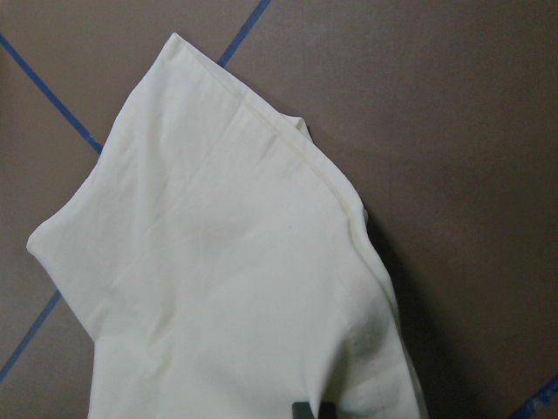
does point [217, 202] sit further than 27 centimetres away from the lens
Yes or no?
Yes.
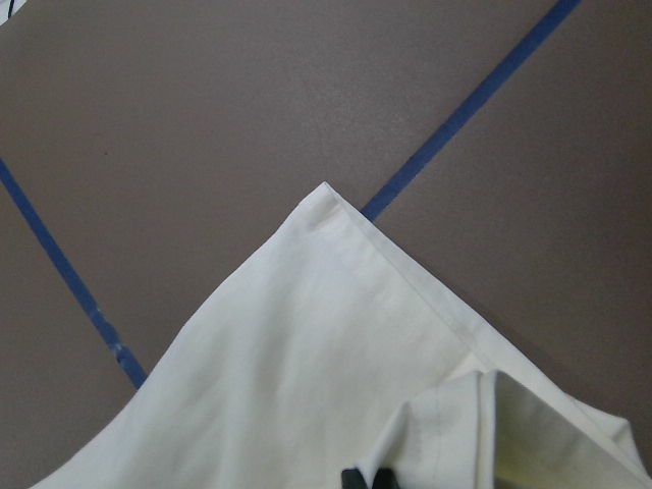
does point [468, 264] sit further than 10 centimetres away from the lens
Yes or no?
Yes.
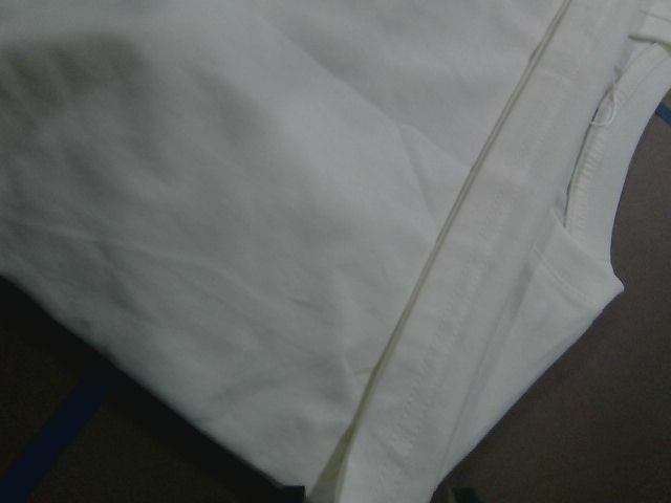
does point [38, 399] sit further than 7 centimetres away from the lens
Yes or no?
Yes.
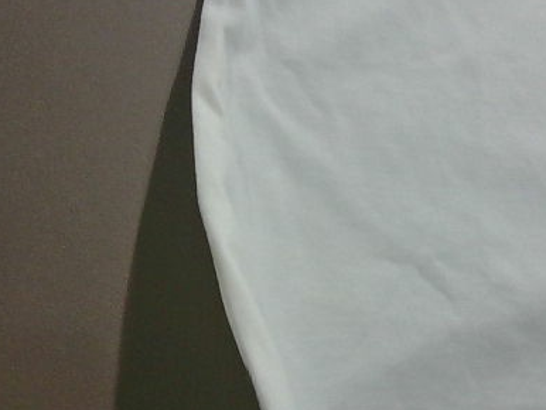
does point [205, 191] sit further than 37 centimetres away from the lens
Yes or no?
No.
